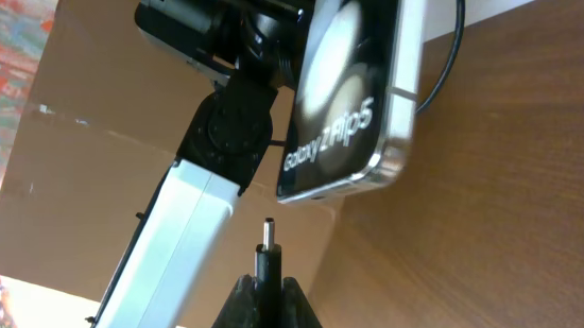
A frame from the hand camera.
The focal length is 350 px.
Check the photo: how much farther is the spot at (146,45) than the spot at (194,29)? 49.9 cm.
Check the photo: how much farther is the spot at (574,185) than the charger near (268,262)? 25.8 cm.
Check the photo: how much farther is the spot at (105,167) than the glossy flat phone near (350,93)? 66.5 cm.
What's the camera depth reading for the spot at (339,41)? 10.5 cm.
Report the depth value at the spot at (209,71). 25.5 cm.
